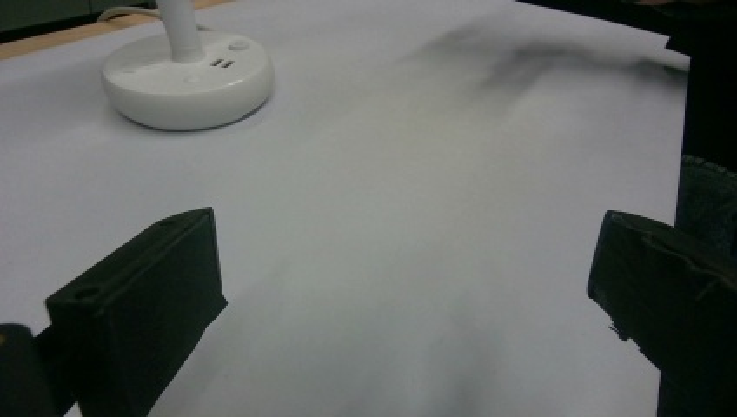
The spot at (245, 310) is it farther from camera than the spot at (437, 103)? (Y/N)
N
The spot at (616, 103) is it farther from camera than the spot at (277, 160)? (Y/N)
Y
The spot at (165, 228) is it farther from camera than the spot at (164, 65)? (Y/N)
N
